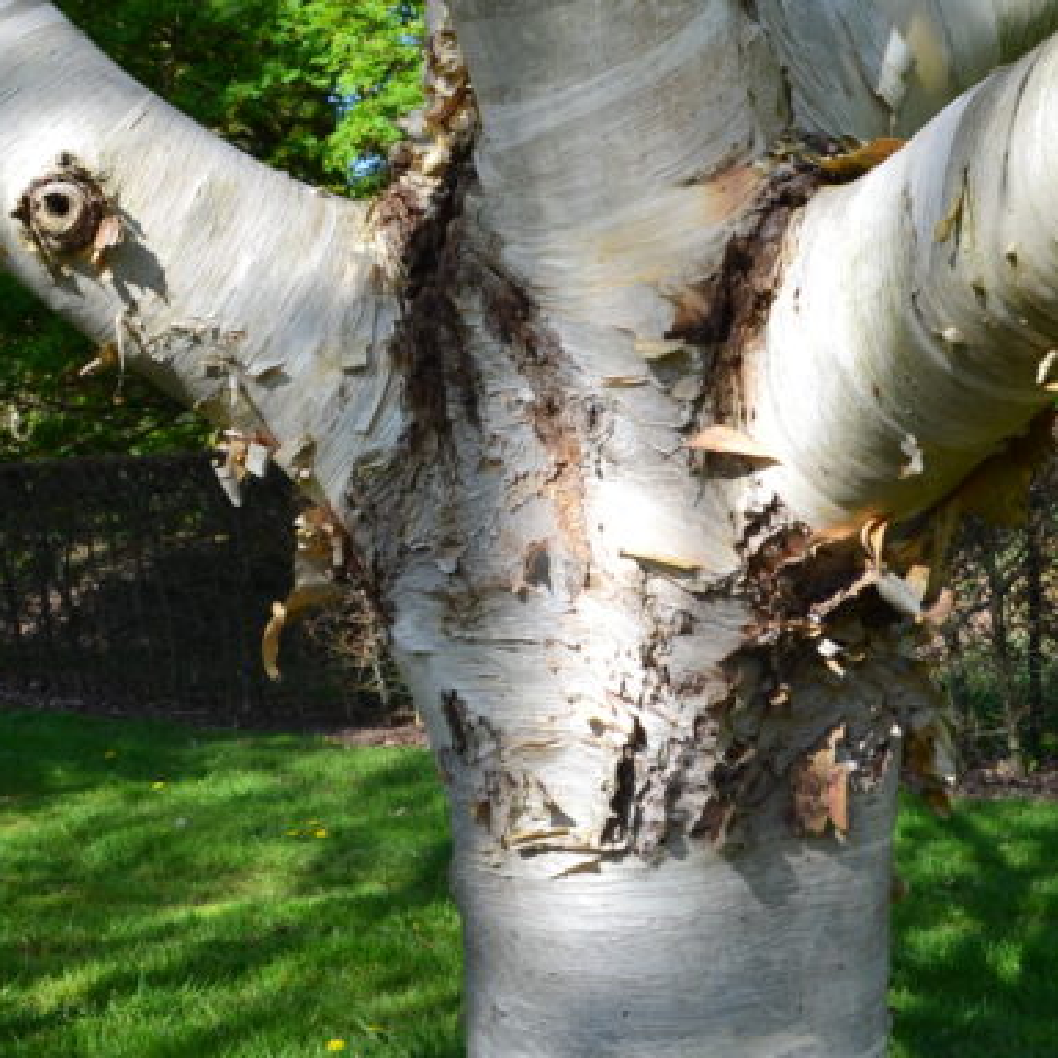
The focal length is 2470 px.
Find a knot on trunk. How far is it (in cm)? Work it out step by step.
Pixel: (67, 213)
Edges: (34, 180), (103, 252)
Size in pixels = √((103 - 34)² + (252 - 180)²) = 100 px
Real size ≈ 9.0 cm
Distance from the camera = focal length · real size / size in pixels = 2470 · 9.0 / 100 = 222.3 cm
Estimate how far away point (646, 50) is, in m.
2.15
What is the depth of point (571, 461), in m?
2.19
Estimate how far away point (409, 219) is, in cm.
224.6
